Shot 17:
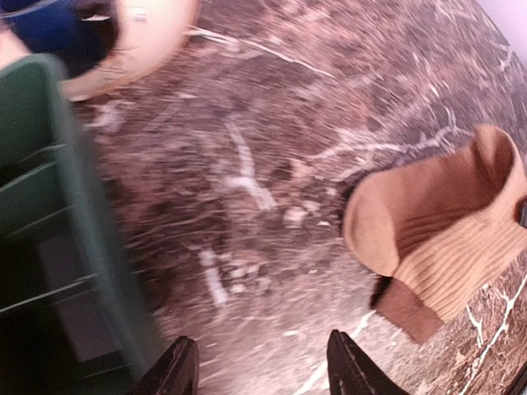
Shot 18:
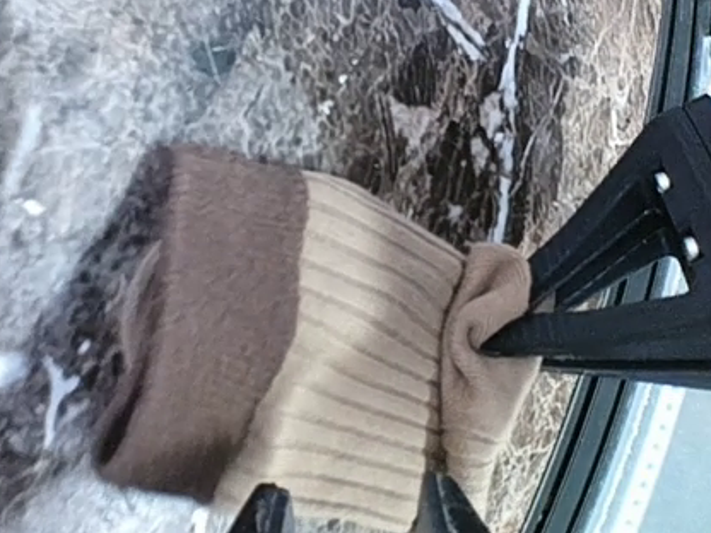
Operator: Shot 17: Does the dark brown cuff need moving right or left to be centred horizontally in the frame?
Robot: Left.
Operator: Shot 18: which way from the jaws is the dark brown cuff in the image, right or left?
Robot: Left.
